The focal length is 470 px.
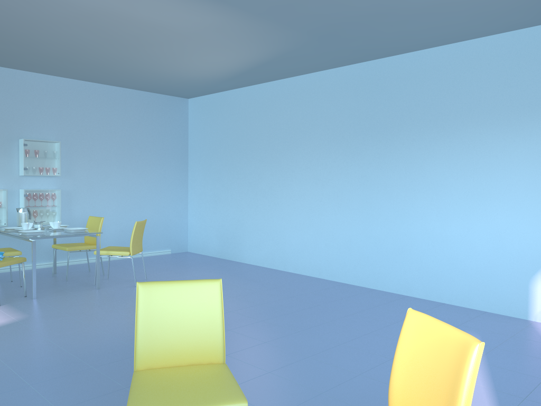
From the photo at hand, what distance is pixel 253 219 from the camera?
21.2 ft

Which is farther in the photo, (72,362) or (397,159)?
(397,159)

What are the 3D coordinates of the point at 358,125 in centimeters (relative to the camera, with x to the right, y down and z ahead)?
(98, -87, 524)

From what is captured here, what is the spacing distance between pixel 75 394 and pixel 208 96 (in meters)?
5.51

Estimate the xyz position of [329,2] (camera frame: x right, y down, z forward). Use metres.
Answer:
(0.45, -1.54, 3.59)

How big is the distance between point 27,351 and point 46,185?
354cm

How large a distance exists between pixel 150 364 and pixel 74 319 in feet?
7.46

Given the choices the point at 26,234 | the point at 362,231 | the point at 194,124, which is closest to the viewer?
the point at 26,234

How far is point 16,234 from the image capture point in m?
4.63

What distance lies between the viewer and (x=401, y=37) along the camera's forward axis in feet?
14.5

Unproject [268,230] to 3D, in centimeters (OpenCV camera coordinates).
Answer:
(-3, 37, 626)

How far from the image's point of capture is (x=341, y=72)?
217 inches

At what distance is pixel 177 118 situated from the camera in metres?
7.50

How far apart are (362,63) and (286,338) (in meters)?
3.34

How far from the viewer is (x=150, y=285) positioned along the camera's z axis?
1879 mm

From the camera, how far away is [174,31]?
4.30m

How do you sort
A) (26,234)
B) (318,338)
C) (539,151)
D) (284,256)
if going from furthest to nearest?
(284,256) → (26,234) → (539,151) → (318,338)

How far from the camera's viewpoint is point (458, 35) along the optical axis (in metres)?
4.33

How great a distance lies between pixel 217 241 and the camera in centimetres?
710

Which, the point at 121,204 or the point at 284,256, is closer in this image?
the point at 284,256

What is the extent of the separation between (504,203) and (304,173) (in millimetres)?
2358

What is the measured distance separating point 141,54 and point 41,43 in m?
0.98
